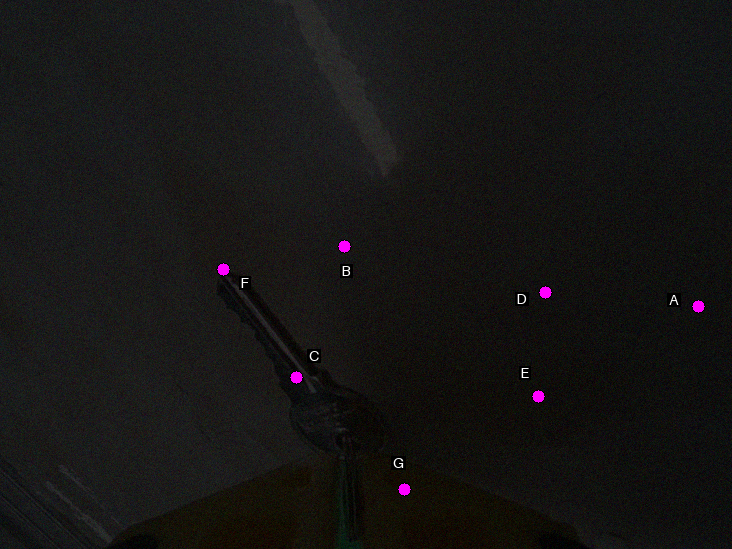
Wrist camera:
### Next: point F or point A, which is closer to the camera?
point A

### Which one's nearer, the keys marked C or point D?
point D

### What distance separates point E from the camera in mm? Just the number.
76

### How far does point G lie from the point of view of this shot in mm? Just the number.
75

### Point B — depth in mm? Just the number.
74

